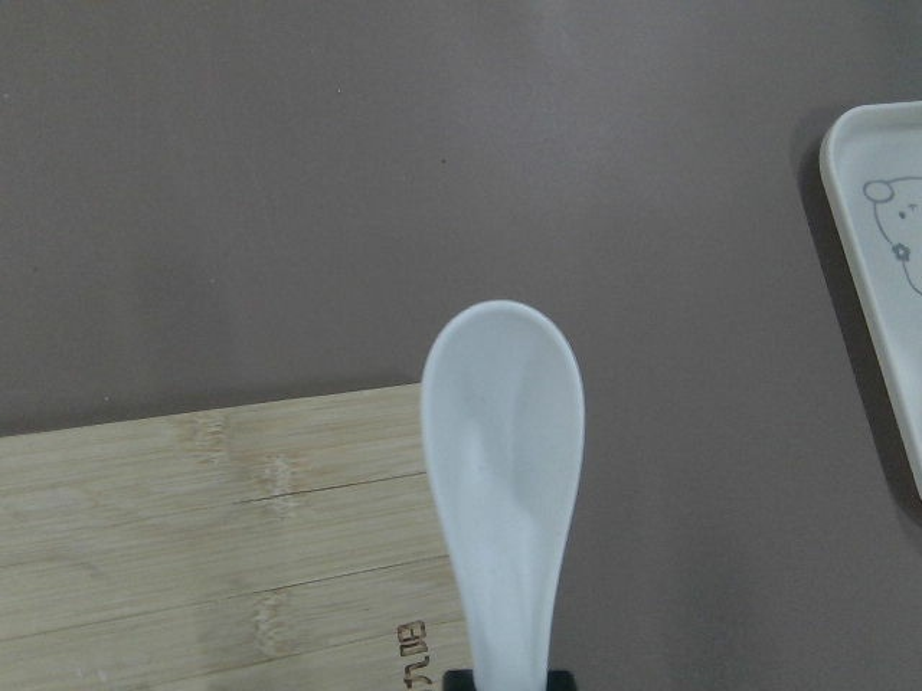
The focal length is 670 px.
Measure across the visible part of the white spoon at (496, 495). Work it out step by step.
True size ≈ 3.5 cm
Opposite edges: (434, 495), (575, 495)
Size in the image = 575 - 434 = 141 px
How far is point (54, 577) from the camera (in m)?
0.215
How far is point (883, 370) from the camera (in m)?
0.313
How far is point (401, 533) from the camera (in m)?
0.241
